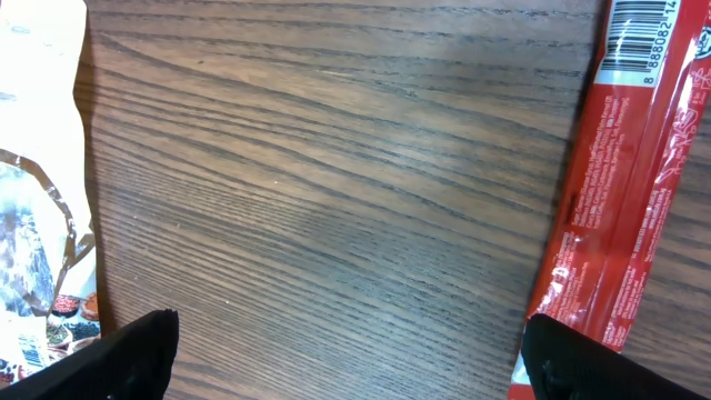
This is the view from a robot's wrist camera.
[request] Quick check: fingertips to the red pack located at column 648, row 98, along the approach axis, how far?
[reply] 1.3 in
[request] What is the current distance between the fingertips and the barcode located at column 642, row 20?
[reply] 4.6 in
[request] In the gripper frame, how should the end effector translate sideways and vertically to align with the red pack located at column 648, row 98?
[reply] 3.3 in right, then 2.2 in up
